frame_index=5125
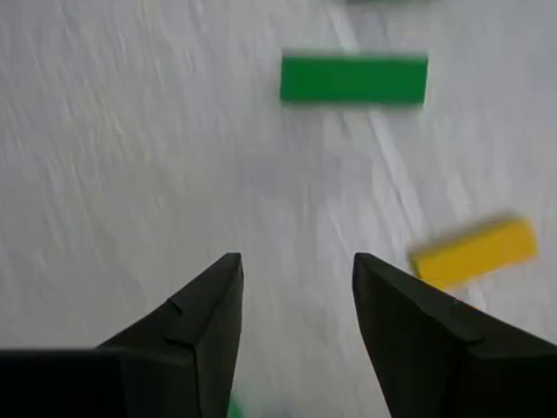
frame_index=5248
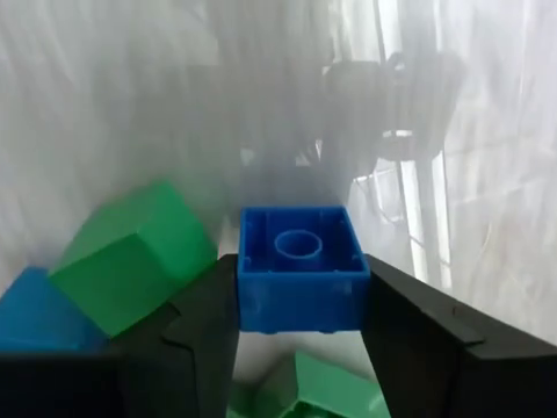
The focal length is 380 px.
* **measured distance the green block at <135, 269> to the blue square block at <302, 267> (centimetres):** 4
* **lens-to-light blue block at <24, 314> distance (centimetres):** 11
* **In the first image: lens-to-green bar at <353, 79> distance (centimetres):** 24
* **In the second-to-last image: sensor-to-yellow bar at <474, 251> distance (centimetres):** 26
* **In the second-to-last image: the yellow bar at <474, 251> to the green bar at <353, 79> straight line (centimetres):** 14
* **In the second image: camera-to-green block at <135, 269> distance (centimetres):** 9
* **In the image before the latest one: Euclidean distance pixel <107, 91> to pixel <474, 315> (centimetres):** 28
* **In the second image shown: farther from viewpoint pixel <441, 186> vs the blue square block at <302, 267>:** pixel <441, 186>
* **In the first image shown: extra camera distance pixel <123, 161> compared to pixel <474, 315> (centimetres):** 20
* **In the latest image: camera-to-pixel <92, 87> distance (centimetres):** 10
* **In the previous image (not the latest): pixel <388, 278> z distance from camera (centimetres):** 9
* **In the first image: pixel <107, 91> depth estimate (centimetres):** 27
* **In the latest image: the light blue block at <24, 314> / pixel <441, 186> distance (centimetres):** 13
